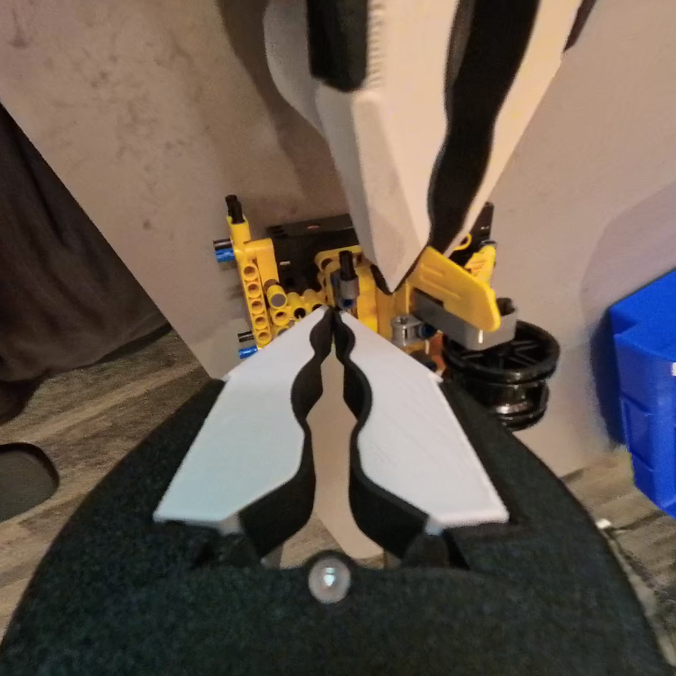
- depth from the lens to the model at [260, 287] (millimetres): 163
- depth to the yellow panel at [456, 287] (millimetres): 104
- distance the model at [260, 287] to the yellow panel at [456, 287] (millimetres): 90
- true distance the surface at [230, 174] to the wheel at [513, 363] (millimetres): 141
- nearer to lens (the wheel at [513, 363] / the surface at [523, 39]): surface at [523, 39]
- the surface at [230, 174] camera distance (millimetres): 167
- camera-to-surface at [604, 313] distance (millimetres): 258
